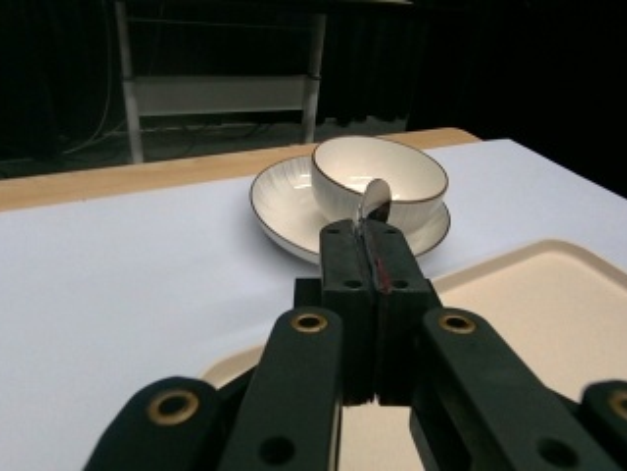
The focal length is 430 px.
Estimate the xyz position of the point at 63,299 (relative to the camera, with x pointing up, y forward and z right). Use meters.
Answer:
(-0.044, 0.292, -0.172)

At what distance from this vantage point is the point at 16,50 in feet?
4.247

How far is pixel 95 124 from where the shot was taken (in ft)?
5.363

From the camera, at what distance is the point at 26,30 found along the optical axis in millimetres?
1257

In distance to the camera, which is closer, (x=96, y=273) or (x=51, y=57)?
(x=96, y=273)

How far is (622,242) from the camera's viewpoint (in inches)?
17.59

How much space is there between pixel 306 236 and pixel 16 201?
282 mm

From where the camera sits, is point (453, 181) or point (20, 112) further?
point (20, 112)

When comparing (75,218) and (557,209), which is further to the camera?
(557,209)

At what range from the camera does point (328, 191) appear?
32.8cm

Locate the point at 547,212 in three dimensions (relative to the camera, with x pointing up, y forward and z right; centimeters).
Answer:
(2.6, 48.0, 26.6)

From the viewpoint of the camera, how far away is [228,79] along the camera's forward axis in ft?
5.634

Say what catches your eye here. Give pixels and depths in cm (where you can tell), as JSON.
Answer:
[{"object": "white bowl", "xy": [381, 175]}, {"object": "saucer", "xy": [287, 203], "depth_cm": 40.7}]

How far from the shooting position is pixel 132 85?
1516mm

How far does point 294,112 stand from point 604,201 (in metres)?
1.932

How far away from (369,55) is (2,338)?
2312 mm

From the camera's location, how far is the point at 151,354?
0.265m

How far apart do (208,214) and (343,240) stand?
0.309 m
